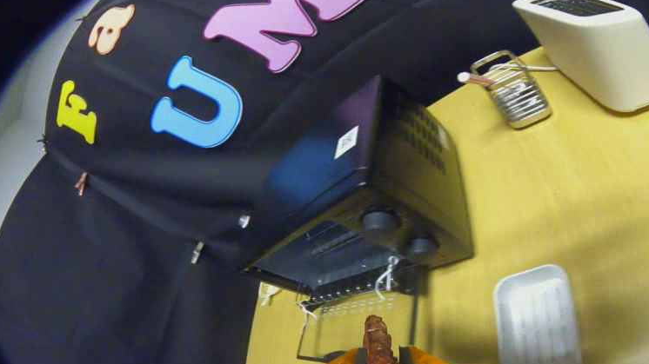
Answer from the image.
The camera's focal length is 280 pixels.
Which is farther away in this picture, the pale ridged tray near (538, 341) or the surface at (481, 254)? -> surface at (481, 254)
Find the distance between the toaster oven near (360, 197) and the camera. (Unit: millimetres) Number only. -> 243
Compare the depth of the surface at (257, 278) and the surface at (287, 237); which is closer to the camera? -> surface at (287, 237)
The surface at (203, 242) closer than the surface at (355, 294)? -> No
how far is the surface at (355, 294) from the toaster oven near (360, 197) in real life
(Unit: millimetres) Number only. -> 268
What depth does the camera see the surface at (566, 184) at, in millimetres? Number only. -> 246
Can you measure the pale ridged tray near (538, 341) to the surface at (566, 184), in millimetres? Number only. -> 211
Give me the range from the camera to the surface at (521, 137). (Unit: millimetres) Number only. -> 339
